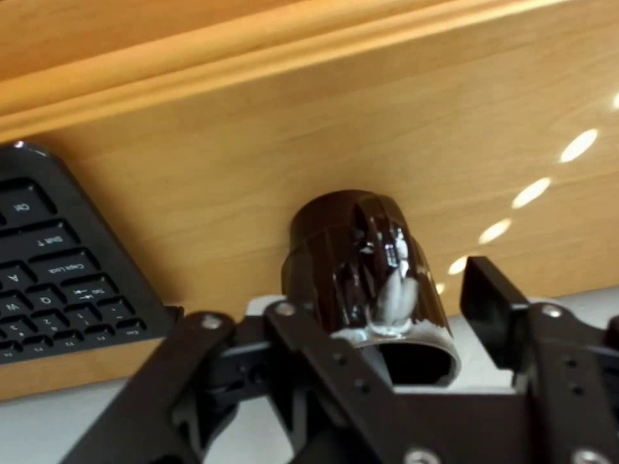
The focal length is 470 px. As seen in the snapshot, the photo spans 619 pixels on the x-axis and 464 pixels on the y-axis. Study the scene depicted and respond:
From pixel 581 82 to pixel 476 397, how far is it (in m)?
0.17

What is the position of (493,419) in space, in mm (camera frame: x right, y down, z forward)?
(34, 35, 89)

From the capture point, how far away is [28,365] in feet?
1.09

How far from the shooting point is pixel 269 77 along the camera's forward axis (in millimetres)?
185

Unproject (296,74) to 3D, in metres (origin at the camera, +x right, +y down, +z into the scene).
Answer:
(-0.005, -0.062, 0.185)

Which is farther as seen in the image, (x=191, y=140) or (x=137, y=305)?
(x=137, y=305)

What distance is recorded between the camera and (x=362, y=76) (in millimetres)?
189

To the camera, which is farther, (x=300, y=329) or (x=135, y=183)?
(x=135, y=183)

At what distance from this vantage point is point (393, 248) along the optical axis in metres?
0.19

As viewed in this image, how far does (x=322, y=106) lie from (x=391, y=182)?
0.189ft

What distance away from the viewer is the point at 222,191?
226 mm

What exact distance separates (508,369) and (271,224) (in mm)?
140

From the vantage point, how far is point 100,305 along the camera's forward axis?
0.25m

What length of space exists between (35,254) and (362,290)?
151 millimetres

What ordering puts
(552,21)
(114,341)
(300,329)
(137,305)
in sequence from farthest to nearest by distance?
(114,341)
(137,305)
(552,21)
(300,329)

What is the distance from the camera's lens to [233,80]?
0.18 meters

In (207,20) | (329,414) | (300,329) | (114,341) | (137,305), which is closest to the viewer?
(329,414)

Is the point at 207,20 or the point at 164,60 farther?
the point at 207,20

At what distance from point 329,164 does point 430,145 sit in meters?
0.05

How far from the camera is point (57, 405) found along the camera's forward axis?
0.37m

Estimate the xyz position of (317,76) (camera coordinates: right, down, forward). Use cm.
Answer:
(0.3, -6.1, 18.7)

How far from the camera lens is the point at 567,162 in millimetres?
239

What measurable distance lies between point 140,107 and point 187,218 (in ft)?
0.21
